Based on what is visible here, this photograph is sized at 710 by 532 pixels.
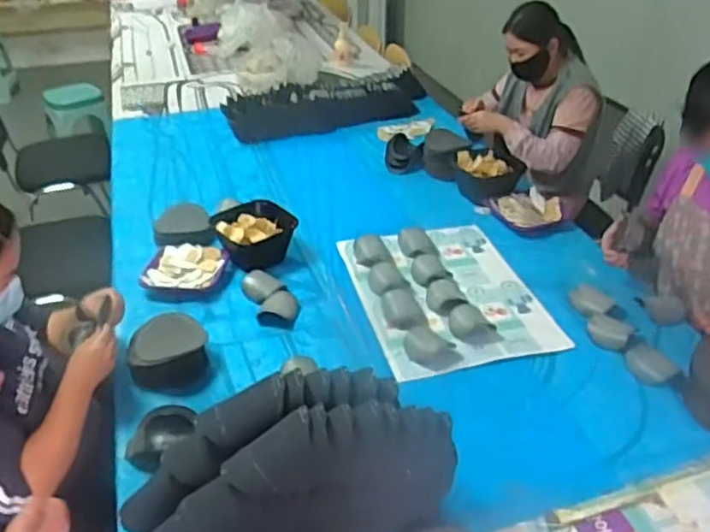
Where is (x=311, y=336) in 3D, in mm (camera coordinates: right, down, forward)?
(-96, 158, 1525)

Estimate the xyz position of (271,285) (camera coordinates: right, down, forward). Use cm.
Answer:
(-20.0, 4.6, 163.7)

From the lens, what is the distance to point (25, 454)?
120.0cm

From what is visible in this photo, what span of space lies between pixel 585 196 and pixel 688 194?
39.62 inches

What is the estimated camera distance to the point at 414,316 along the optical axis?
1.548m

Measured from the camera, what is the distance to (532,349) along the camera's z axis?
1485 mm

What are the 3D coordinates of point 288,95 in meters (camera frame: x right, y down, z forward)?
(-0.255, -0.656, 2.628)

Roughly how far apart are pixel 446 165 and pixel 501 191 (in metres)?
0.225

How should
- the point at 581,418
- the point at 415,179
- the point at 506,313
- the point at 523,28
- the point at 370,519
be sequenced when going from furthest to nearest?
the point at 523,28, the point at 415,179, the point at 506,313, the point at 581,418, the point at 370,519

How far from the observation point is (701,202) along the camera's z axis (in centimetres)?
166.5

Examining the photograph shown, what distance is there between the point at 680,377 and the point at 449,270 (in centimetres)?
60.1

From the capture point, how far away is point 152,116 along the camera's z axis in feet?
9.006

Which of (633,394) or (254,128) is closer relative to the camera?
(633,394)

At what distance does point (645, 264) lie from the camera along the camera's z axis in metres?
1.868

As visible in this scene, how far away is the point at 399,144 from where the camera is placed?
232.5 centimetres

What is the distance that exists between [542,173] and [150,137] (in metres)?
1.461

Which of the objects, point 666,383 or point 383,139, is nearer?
point 666,383

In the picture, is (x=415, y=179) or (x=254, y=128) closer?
(x=415, y=179)

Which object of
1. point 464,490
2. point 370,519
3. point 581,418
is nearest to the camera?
point 370,519

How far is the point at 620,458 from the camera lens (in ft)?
4.062

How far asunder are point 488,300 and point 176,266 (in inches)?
30.55

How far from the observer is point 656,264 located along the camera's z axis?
1.819m

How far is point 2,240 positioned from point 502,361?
98.8 centimetres
